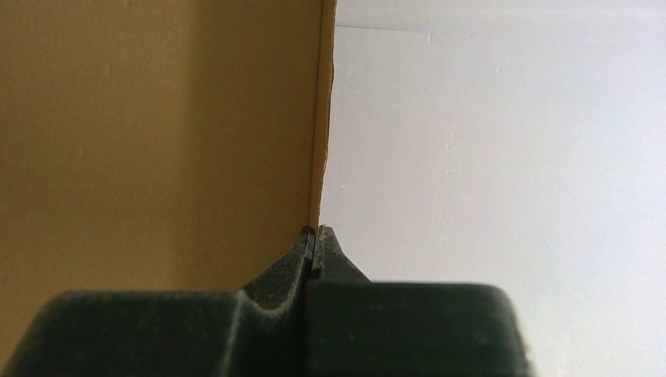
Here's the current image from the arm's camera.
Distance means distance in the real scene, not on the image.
1. Could you work out the distance between point (x=18, y=129) and point (x=129, y=155)?
62 millimeters.
2. How long would a straight line from point (x=210, y=251) to point (x=232, y=60) be?
105 millimeters.
3. distance camera point (x=232, y=60)
181 millimeters.
4. What's the length of the vector from point (x=647, y=199) to point (x=323, y=49)?
525 millimeters.
5. For point (x=323, y=49) and point (x=647, y=199), whose distance to the camera is larger?
Point (x=647, y=199).
